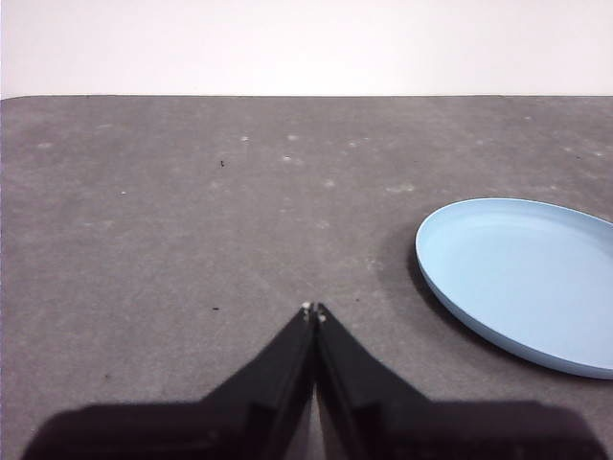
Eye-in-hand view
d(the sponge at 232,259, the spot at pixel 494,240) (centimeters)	No sponge visible.
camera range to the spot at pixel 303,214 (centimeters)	41.7
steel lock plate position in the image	Not in this picture.
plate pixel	528,279
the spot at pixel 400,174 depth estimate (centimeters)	50.8
